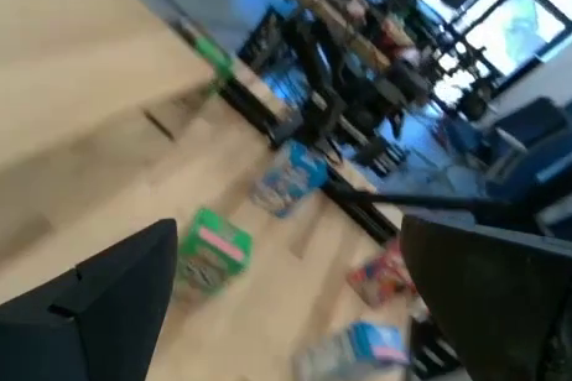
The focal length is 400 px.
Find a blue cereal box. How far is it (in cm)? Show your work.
Location: (295, 175)
Opposite edges: (270, 167), (308, 192)
Apparent size = √((308 - 270)² + (192 - 167)²) = 45 px
Actual size ≈ 7.6 cm
Distance from the camera = focal length × actual size / apparent size = 400 × 7.6 / 45 = 67.6 cm
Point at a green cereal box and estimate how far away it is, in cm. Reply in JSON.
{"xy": [216, 246], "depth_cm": 40.5}
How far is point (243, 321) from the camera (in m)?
0.518
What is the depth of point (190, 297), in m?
0.461
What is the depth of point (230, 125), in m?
0.802
